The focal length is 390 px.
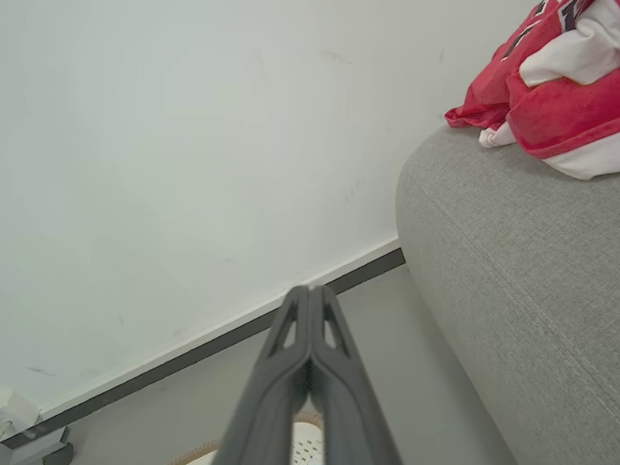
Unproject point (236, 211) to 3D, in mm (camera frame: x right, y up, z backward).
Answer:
(-141, 39, -740)

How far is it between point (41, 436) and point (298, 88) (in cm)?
103.9

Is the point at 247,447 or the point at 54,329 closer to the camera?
the point at 247,447

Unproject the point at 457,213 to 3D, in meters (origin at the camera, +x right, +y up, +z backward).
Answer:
(0.128, 0.017, -0.339)

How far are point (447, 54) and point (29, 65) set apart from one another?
0.646 meters

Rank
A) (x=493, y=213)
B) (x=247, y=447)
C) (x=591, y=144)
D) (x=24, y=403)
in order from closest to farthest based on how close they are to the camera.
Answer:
1. (x=247, y=447)
2. (x=591, y=144)
3. (x=493, y=213)
4. (x=24, y=403)

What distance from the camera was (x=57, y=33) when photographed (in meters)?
0.582

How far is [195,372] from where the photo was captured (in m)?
0.886

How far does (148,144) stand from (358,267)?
18.04 inches

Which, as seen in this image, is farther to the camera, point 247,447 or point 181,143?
point 181,143

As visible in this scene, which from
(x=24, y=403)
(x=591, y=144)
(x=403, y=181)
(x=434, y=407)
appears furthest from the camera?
(x=24, y=403)

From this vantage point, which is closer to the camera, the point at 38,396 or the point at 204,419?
the point at 204,419

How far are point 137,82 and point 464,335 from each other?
597 millimetres

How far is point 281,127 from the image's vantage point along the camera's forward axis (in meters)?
0.677

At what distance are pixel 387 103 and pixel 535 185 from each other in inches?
16.97

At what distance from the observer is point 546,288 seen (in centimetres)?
23.4

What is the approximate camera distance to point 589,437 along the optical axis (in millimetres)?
184

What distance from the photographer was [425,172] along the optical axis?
41.6cm

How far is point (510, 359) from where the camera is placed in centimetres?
24.7

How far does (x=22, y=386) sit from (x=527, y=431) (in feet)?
3.611

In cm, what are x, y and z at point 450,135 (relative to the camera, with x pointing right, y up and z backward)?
(15.1, 10.4, -42.6)

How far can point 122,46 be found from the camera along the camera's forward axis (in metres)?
0.599

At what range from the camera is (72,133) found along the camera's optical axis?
2.123ft
